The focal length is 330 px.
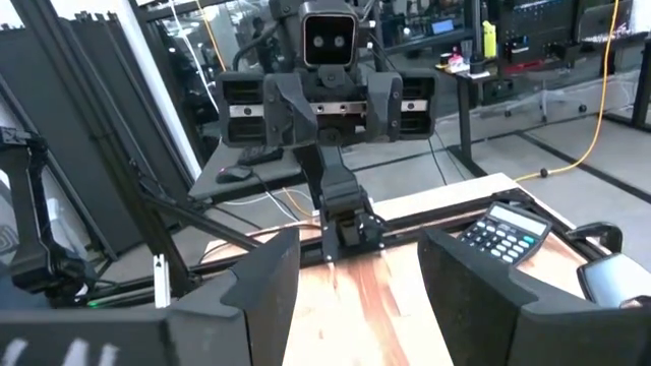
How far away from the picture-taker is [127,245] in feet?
8.664

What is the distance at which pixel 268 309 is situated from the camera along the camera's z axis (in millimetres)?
70

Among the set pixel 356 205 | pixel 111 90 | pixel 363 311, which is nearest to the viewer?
pixel 363 311

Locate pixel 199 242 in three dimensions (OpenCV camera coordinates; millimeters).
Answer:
(-1006, 457, 2497)

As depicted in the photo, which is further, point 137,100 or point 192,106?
point 192,106

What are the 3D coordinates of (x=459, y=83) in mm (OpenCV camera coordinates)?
(914, -709, 2361)

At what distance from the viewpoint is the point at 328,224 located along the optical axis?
744 millimetres

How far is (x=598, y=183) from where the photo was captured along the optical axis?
2.060 m

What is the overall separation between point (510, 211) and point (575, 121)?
3026mm

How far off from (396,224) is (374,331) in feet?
0.853

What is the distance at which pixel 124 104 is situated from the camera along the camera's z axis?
2712 millimetres

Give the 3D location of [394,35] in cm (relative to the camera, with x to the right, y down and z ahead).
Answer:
(64.2, -152.7, 340.0)

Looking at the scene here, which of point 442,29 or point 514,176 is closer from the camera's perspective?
point 514,176

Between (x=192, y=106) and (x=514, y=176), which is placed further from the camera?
(x=192, y=106)

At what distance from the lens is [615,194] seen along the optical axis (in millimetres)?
1936

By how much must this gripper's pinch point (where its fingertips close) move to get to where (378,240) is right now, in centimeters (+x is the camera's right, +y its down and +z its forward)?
(8.4, 9.8, 55.4)

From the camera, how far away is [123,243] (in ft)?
8.593

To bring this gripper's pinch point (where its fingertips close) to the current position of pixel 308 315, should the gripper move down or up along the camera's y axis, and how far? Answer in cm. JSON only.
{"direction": "down", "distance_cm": 20.8}

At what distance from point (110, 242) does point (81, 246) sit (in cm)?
18.8

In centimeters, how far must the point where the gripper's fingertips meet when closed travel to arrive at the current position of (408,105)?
19.8

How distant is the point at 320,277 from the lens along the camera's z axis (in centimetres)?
63.9

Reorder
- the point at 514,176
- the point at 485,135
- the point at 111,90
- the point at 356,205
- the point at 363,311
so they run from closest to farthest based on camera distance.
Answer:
the point at 363,311 < the point at 356,205 < the point at 514,176 < the point at 111,90 < the point at 485,135

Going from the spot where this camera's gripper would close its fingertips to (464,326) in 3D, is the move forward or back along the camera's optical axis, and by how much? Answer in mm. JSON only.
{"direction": "back", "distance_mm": 32}

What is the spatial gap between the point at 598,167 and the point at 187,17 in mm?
3641

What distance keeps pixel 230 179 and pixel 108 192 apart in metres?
2.144

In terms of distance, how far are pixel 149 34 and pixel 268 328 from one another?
378.3 cm

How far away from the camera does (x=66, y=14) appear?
8.071 feet
